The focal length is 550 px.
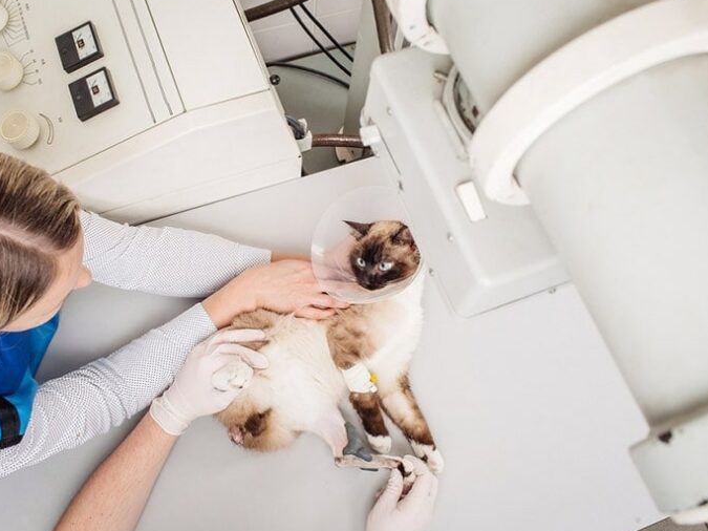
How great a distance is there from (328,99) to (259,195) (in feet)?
2.92

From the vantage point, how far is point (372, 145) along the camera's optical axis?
1.93ft

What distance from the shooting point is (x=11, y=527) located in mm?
858

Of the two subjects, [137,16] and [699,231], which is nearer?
[699,231]

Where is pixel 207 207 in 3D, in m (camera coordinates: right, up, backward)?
(-0.29, 0.12, -1.08)

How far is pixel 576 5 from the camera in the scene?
14.3 inches

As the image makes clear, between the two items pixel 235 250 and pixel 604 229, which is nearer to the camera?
pixel 604 229

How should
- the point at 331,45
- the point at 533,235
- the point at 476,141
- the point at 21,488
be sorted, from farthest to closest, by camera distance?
the point at 331,45 → the point at 21,488 → the point at 533,235 → the point at 476,141

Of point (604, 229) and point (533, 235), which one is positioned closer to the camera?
point (604, 229)

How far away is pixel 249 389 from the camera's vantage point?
1.03 metres

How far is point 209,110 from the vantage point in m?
0.90

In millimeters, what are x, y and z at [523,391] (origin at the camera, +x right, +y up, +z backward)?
(302, -225, -991)

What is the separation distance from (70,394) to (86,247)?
24 centimetres

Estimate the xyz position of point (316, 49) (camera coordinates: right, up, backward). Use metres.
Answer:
(-0.13, 0.75, -1.88)

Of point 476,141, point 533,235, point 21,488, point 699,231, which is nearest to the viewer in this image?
point 699,231

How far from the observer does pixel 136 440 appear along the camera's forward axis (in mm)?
886

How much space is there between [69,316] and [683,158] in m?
1.00

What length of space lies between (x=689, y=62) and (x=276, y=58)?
170cm

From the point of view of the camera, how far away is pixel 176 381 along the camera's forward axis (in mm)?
935

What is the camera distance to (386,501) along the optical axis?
0.88 m

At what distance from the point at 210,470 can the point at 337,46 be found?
1.39m

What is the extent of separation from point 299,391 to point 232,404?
13 cm

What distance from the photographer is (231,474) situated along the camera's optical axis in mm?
921
